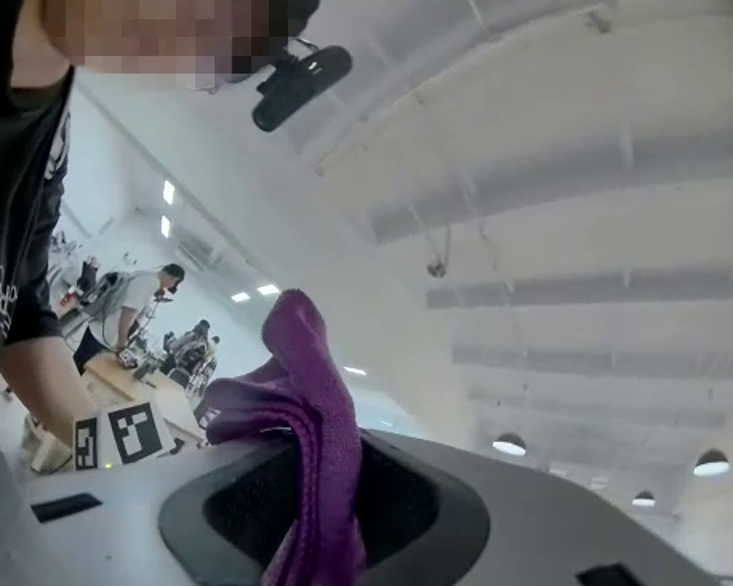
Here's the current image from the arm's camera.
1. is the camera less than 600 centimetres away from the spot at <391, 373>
Yes.
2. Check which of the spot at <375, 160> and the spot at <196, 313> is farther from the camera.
The spot at <196, 313>.
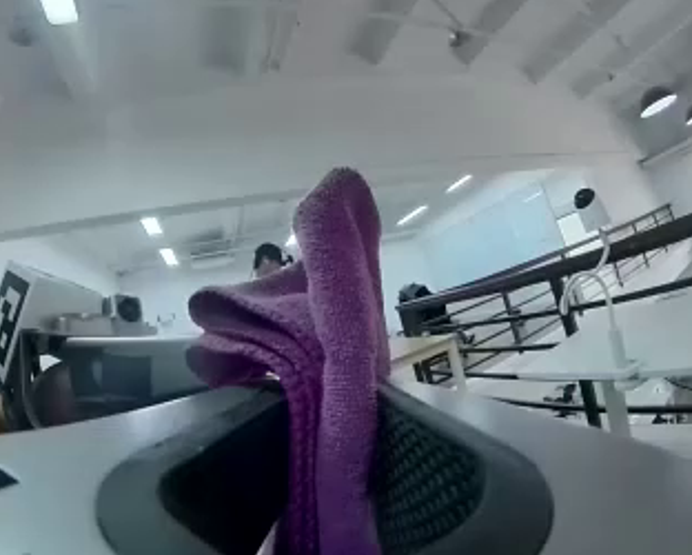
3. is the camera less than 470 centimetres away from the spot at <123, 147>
Yes.
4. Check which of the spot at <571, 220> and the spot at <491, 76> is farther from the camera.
The spot at <571, 220>.
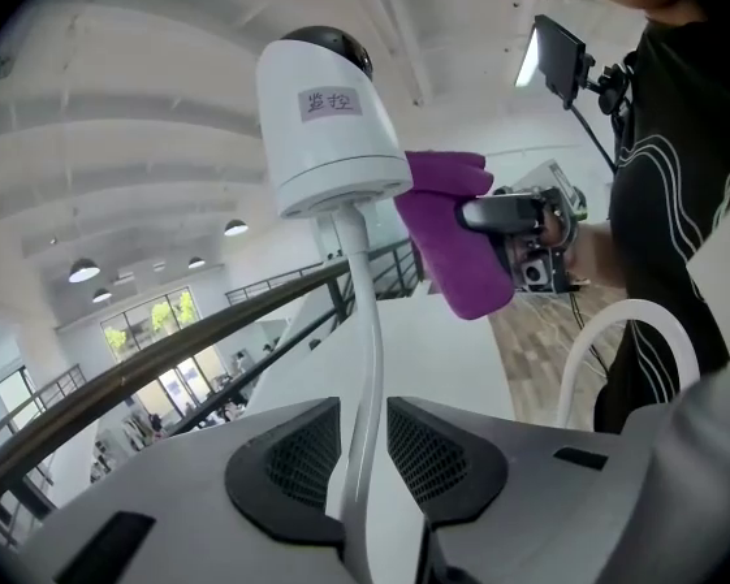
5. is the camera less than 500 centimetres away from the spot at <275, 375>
Yes.
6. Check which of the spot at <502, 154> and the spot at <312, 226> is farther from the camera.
The spot at <312, 226>.
